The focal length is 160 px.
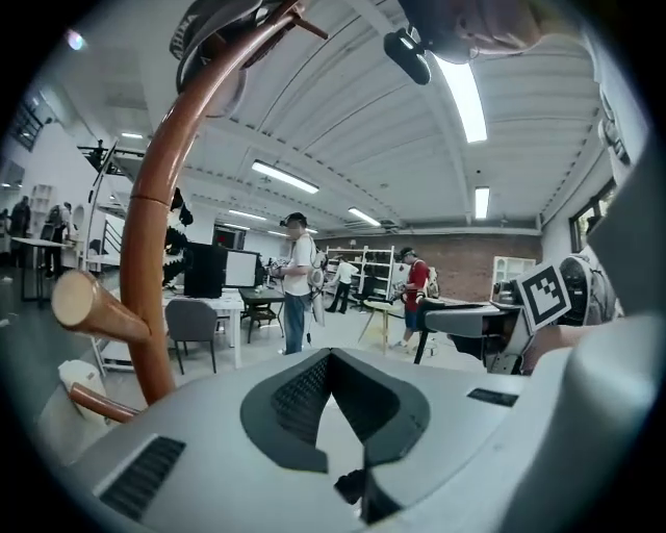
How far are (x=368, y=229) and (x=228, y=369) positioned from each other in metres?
5.054

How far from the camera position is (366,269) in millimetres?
5106

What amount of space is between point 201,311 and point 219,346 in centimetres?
100.3

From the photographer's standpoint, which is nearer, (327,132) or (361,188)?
(327,132)

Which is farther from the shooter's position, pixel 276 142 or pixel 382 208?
pixel 382 208

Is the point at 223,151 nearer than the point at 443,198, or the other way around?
the point at 223,151

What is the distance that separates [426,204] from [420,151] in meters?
1.761

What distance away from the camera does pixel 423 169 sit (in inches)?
81.38

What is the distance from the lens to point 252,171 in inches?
107.93

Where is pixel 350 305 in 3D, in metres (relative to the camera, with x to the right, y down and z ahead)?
(0.545, 1.306, 4.853)

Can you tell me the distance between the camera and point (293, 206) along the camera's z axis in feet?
13.885

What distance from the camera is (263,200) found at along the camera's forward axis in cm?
397.6

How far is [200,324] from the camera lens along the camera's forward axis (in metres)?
1.022

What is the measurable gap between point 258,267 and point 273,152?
1.651 meters

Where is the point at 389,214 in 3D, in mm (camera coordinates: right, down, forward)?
(1527, -1336, 3971)

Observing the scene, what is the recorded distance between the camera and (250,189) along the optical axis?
11.227ft

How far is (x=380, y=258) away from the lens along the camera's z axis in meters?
4.810

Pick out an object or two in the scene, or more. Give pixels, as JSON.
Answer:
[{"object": "rack pole", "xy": [157, 228]}]
